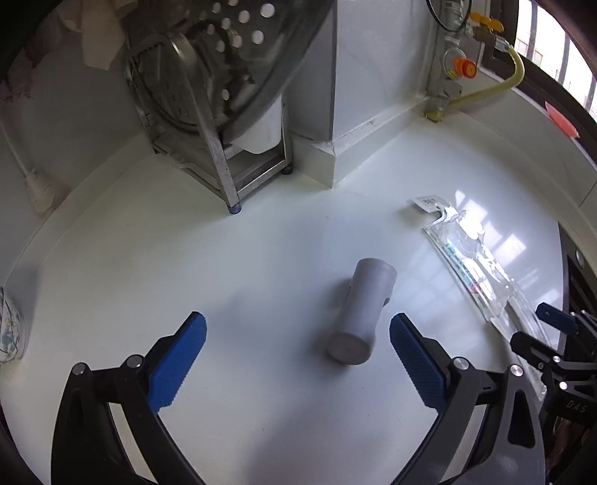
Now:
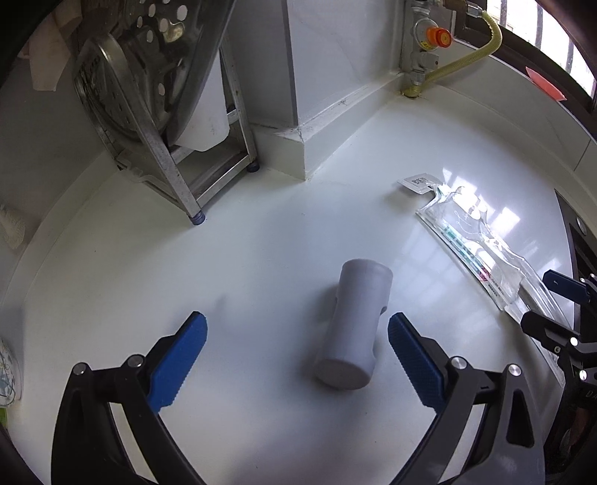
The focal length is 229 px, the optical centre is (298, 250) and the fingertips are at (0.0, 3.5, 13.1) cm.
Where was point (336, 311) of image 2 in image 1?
[349, 296]
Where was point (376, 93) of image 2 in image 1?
[402, 115]
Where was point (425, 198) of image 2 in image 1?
[432, 216]
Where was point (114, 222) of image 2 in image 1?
[150, 201]
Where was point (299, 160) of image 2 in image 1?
[329, 170]
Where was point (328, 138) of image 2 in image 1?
[356, 154]
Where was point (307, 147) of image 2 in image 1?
[337, 161]
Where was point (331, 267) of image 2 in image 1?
[346, 266]
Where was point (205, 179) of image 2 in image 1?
[245, 175]
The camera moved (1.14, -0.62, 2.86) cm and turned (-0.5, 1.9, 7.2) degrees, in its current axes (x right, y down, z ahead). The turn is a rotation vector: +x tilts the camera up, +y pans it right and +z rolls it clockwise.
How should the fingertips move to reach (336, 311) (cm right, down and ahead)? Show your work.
In image 1: (349, 296)
Lens distortion: small
With the camera's turn undone = (349, 296) rotated by (0.5, -1.9, -7.2) degrees = (346, 287)
Parallax in y = 287 - 311 = -24 px
Pixels from centre = 287 - 250 = 37 px
Depth = (focal length * move down - pixels from centre * move ahead) / parallax = (229 * (-0.62) - 37 * 2.86) / (-24) = (-141.98 - 105.82) / (-24) = -247.8 / (-24) = 10.3 cm
Right of the camera = (x - centre x) * depth / focal length = (336 - 298) * 10.3 / 229 = 1.7 cm
Down from the camera = (y - centre y) * depth / focal length = (311 - 250) * 10.3 / 229 = 2.7 cm
From the fingertips = (right, down, depth) - fingertips = (1.7, 2.7, 10.3) - (0.0, 3.5, 13.1) = (1.7, -0.8, -2.8) cm
Between the fingers? maybe
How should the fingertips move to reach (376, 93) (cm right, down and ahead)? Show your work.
In image 1: (402, 115)
Lens distortion: too large to triangulate
Estimated depth ~ 22.4 cm
Right of the camera ~ 9.8 cm
Down from the camera ~ -19.5 cm
From the fingertips = (right, down, depth) - fingertips = (9.8, -19.5, 22.4) - (0.0, 3.5, 13.1) = (9.8, -23.0, 9.3) cm
Between the fingers? no
